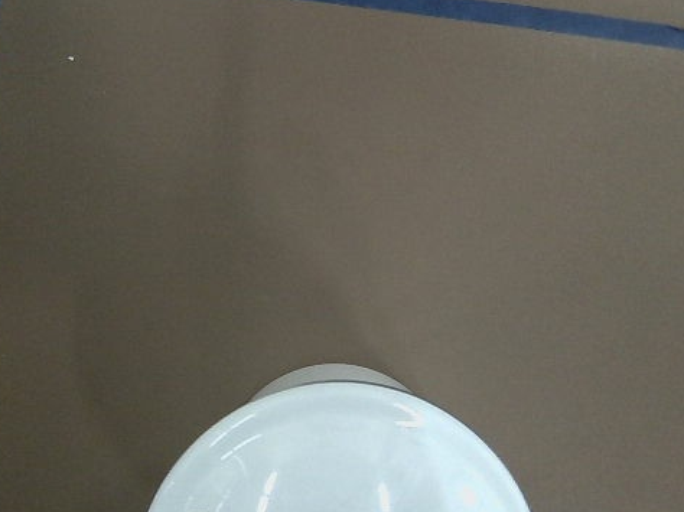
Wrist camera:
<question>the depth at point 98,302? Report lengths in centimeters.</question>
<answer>Close to 28.3 centimeters.</answer>
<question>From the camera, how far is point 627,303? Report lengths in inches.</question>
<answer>Around 11.4 inches.</answer>
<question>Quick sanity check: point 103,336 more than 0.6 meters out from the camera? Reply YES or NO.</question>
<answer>NO</answer>
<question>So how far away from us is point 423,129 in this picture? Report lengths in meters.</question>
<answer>Roughly 0.289 meters from the viewpoint.</answer>
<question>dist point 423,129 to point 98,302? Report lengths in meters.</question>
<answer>Roughly 0.157 meters.</answer>
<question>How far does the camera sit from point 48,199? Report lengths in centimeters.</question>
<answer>I'd say 28.3 centimeters.</answer>
